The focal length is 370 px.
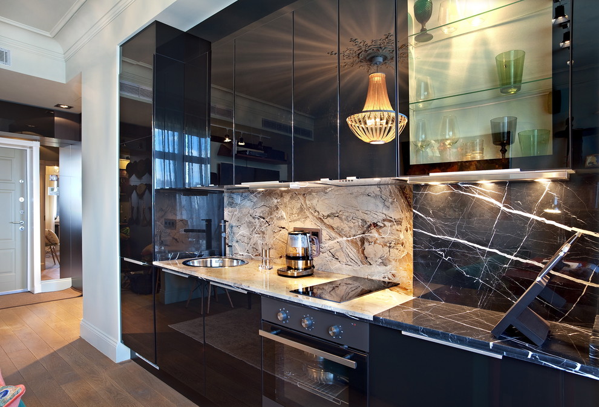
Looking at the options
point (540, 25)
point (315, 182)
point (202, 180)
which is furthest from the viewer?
point (202, 180)

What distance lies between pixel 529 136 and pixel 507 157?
0.10 metres

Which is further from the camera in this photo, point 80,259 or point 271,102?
point 80,259

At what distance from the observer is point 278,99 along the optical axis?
2217 mm

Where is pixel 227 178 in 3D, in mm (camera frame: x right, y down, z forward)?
(-499, -173, 2543)

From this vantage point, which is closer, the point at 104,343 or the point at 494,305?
the point at 494,305

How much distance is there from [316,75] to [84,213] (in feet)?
9.79

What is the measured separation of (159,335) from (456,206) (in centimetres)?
231

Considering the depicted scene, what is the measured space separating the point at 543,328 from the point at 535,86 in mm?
866

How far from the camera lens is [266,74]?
89.8 inches

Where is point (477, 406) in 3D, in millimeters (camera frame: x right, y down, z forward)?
(605, 689, 1251)

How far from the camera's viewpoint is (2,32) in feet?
12.0

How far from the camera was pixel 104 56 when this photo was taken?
3.39m

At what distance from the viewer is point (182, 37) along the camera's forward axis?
2.96m

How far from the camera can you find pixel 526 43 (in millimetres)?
1394

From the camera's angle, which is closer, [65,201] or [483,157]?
[483,157]

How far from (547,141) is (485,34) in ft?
1.72

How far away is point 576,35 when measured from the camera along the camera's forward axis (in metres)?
1.26

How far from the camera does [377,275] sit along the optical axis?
220cm

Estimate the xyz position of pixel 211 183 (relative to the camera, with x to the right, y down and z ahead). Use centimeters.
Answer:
(-65, -14, 271)

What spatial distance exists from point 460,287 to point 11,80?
4.86 meters

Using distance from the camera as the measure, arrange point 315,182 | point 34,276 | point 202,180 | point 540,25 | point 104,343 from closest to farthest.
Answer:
point 540,25 → point 315,182 → point 202,180 → point 104,343 → point 34,276

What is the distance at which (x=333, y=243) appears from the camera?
246cm
